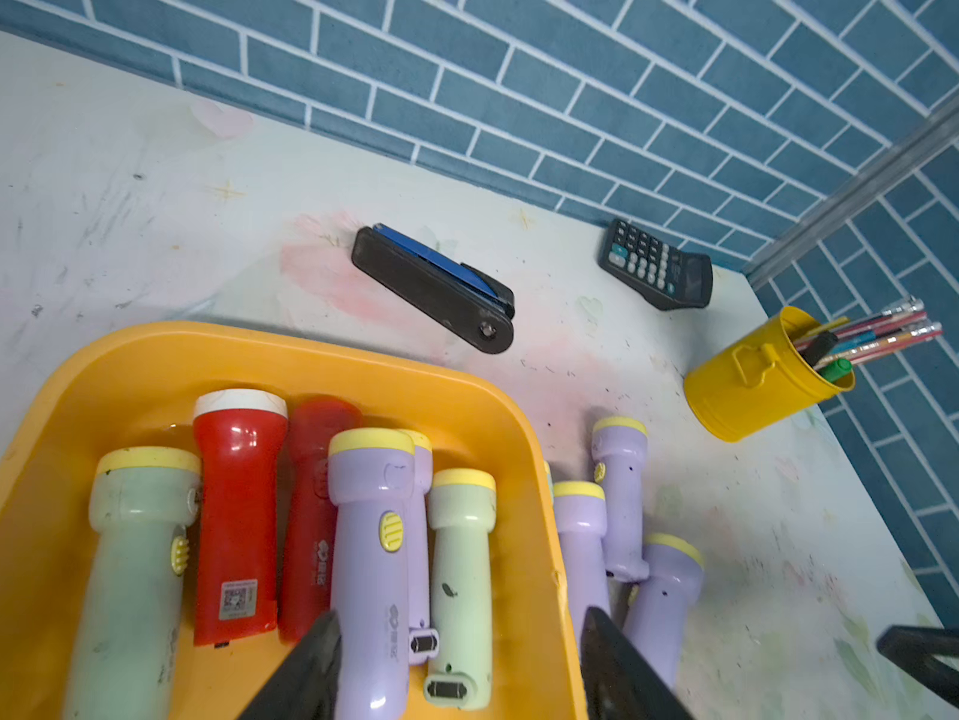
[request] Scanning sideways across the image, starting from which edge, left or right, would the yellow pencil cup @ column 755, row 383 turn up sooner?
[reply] right
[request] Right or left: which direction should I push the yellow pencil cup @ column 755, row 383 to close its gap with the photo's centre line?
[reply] left
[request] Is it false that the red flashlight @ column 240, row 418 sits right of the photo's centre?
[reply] yes
